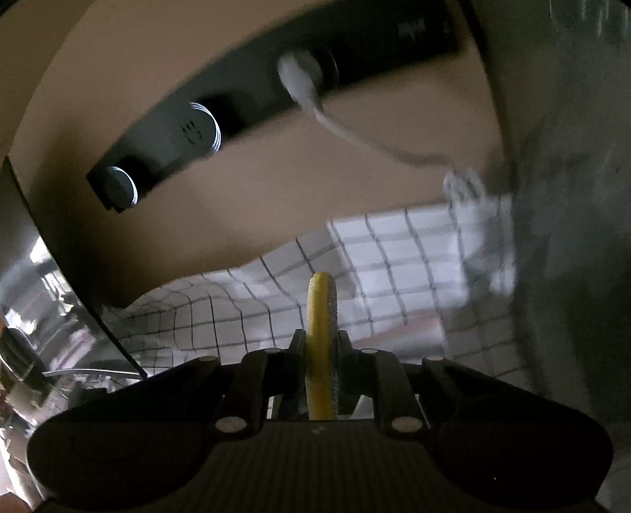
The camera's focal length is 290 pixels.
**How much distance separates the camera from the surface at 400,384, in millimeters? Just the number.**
70

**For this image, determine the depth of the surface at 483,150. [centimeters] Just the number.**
26

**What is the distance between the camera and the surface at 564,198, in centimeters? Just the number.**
13

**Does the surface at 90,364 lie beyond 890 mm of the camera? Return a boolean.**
false

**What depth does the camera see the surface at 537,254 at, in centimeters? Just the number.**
20

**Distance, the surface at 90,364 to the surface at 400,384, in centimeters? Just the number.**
63

